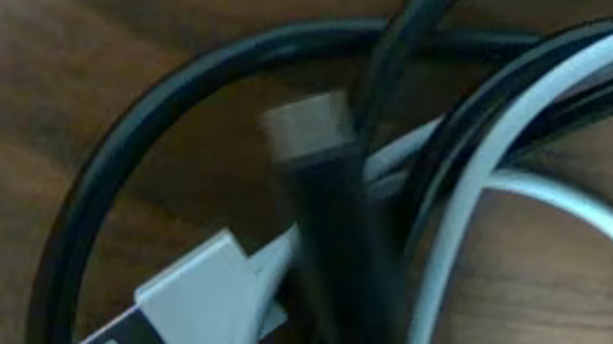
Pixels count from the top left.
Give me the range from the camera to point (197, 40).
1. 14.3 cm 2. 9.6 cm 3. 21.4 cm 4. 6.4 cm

2.

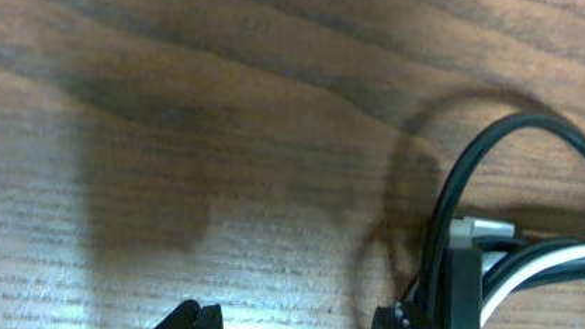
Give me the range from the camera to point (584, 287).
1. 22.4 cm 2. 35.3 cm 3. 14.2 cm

3.

